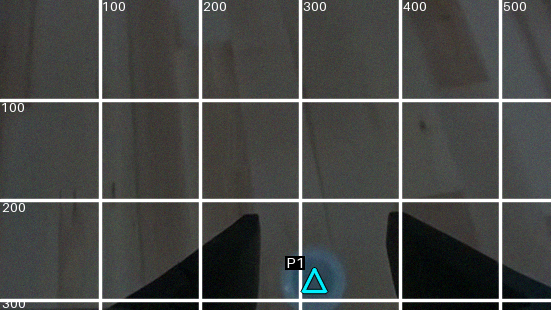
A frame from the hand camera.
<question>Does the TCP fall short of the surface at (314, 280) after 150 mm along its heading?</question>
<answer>no</answer>
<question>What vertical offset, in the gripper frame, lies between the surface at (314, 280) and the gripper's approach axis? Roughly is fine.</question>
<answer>down 62 mm</answer>
